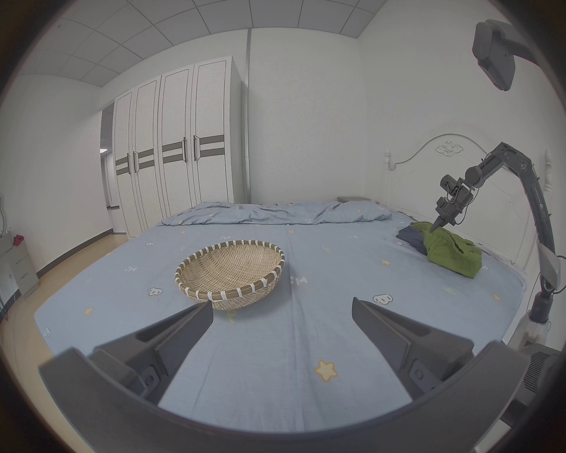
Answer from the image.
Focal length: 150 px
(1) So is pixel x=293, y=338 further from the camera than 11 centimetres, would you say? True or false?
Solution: true
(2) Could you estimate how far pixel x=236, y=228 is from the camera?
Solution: 83.1 centimetres
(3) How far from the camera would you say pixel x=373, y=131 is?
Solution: 151.7 centimetres
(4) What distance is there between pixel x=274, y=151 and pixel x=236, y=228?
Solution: 131.2 centimetres
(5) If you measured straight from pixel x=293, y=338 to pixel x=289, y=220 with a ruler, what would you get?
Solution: 70.4 centimetres
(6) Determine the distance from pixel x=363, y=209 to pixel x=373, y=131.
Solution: 130.1 centimetres
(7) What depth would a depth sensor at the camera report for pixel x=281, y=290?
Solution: 37.5 centimetres
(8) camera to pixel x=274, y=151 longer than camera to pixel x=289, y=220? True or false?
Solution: true
